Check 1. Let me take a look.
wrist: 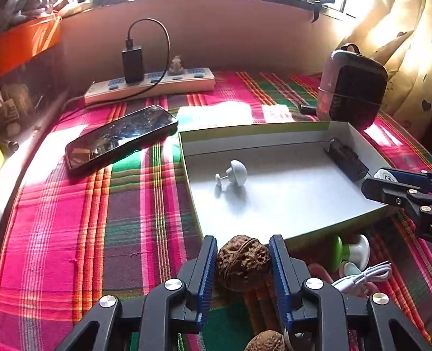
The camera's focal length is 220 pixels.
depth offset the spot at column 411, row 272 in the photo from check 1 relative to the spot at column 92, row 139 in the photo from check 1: -4.8 inches
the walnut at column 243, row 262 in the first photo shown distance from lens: 3.9 inches
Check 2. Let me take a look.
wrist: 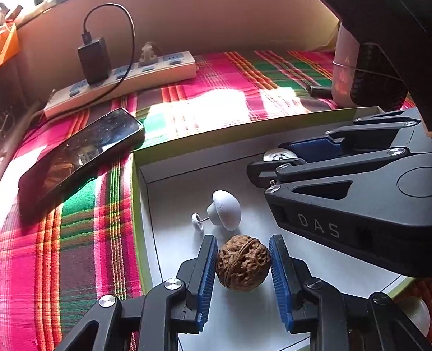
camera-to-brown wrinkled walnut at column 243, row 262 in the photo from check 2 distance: 4.0 inches
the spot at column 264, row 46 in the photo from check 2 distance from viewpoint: 17.1 inches
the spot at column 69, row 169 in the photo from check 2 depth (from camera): 7.1 inches
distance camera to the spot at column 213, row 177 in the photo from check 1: 9.2 inches
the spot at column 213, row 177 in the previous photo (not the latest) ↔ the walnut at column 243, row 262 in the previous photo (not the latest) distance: 5.5 inches
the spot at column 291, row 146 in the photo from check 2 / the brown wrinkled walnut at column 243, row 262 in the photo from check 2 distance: 3.8 inches
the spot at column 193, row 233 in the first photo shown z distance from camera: 7.4 inches
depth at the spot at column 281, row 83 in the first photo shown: 18.4 inches
